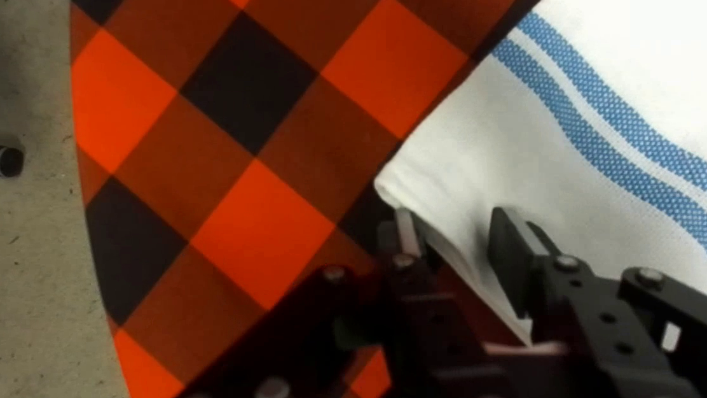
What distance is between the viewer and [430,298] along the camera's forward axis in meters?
0.106

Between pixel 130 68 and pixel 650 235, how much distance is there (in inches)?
7.97

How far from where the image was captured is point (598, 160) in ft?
0.524

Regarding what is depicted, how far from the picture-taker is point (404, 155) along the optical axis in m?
0.167

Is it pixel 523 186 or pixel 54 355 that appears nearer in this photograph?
pixel 523 186

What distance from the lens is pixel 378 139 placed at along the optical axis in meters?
0.175

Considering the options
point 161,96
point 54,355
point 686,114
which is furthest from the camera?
point 54,355

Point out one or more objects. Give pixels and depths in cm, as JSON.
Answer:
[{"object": "cloth", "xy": [530, 149], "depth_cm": 16.3}]

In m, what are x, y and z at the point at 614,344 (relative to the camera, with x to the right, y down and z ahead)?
(0.051, 0.028, 0.090)

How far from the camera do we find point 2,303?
0.946 metres

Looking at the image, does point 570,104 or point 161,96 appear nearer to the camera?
point 570,104

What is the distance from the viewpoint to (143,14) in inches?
7.27

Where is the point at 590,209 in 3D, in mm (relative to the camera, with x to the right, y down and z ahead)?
(83, 4, 160)

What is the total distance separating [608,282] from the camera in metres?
0.128

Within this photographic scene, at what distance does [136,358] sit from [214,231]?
56 millimetres

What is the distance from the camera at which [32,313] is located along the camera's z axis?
0.942 metres

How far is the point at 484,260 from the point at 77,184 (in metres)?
0.992

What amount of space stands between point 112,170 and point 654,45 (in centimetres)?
20.7
